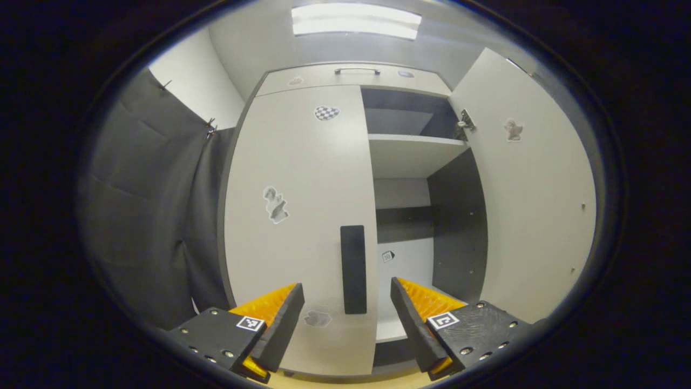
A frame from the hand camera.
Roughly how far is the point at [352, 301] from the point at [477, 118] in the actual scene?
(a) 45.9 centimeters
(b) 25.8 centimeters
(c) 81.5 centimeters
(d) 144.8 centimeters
a

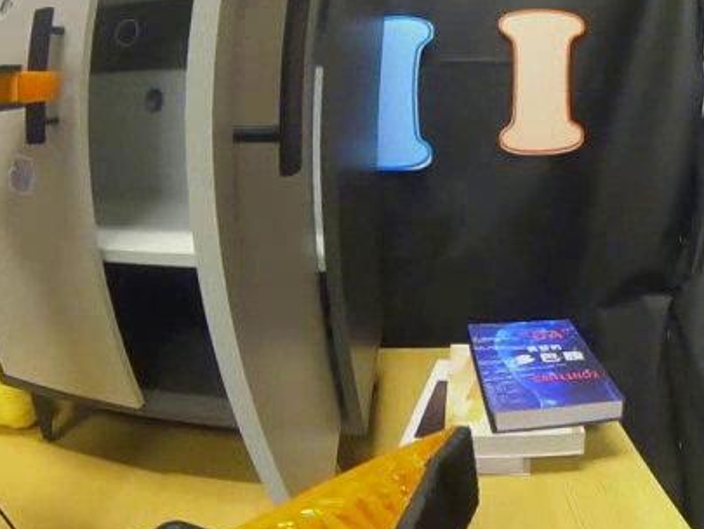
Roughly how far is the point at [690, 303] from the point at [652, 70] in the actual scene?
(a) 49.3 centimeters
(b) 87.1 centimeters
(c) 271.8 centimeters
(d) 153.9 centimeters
a

